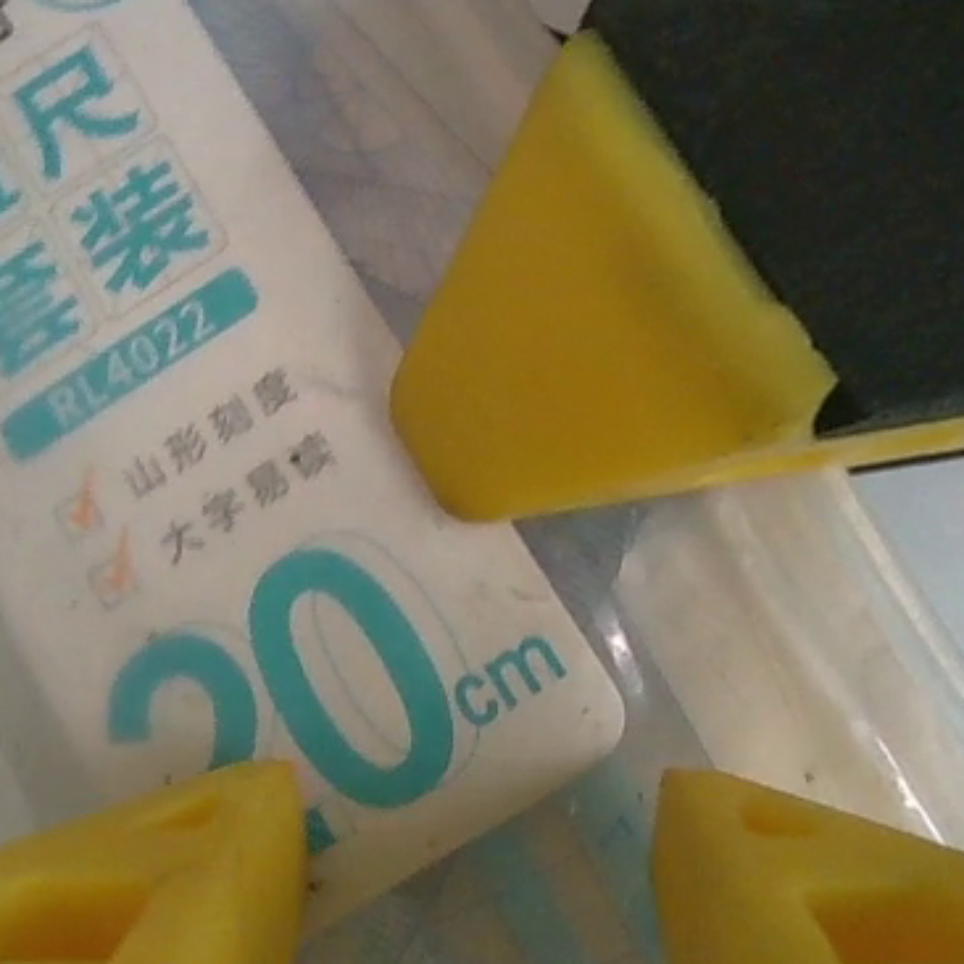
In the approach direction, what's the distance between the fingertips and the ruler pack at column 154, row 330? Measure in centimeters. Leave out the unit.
2.5
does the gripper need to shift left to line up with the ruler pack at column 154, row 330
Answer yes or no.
Yes.
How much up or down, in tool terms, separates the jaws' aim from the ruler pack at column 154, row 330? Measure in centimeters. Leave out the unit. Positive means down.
-3.7
